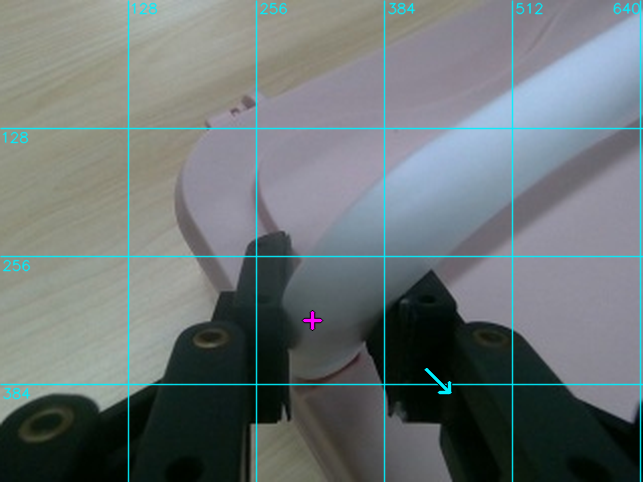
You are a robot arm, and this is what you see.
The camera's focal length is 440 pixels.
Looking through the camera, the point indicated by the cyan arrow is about 7.8 cm away.
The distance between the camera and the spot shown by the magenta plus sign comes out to 8.2 cm.
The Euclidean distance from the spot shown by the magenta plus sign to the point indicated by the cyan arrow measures 2.7 cm.
